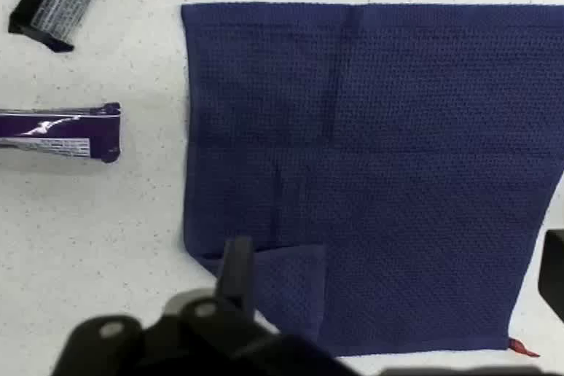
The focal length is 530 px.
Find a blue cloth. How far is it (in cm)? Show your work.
Pixel: (396, 157)
Endpoints: (184, 179), (558, 183)
Apparent size = sqrt((558 - 184)^2 + (183 - 179)^2) = 374 px
Physical size: about 33.5 cm
Distance from the camera = focal length * physical size / apparent size = 530 * 33.5 / 374 = 47.5 cm
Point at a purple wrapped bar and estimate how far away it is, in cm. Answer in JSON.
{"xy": [20, 134], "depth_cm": 39.8}
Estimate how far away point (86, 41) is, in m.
0.400
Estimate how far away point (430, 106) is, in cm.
44.4
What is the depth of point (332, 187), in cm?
46.7
